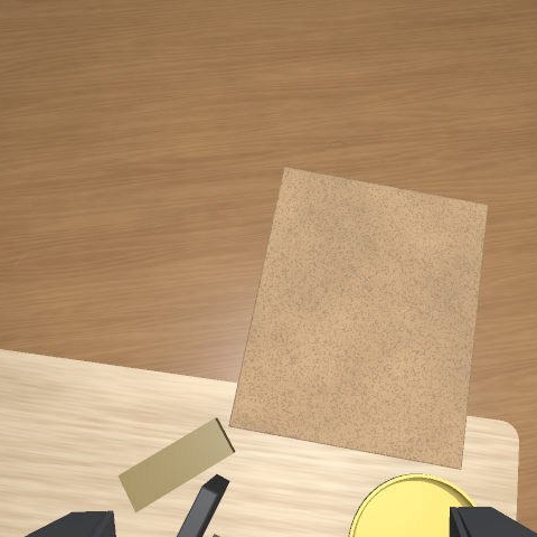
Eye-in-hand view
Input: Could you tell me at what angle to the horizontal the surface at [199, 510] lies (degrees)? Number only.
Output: 0
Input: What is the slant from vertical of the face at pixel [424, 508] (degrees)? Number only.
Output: 90
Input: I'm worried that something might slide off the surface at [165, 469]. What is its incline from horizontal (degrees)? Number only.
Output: 0
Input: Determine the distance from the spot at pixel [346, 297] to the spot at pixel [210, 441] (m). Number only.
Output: 0.134
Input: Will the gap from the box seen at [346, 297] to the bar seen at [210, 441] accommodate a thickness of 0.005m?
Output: Yep.
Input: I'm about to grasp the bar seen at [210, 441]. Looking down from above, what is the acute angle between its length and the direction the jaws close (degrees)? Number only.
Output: 30
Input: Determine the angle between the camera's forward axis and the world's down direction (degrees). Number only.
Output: 15
